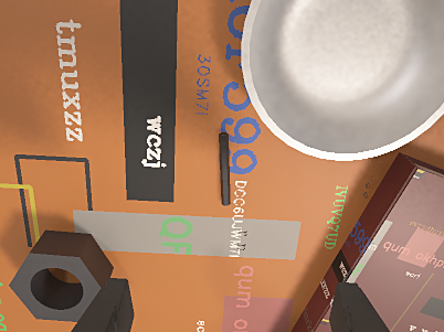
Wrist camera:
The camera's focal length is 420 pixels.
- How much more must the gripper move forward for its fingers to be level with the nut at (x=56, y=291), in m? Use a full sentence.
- The forward offset of the nut at (x=56, y=291) from the gripper's fingertips along the approach axis is 0.048 m.
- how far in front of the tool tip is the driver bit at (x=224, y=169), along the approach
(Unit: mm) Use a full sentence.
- In the gripper's forward direction, the gap from the tips to the driver bit at (x=224, y=169) measures 67 mm.
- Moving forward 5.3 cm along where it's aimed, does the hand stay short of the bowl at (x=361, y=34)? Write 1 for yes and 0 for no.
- 1
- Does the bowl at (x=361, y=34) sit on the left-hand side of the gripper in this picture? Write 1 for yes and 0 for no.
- 0
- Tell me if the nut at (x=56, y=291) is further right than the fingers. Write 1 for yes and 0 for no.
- 0
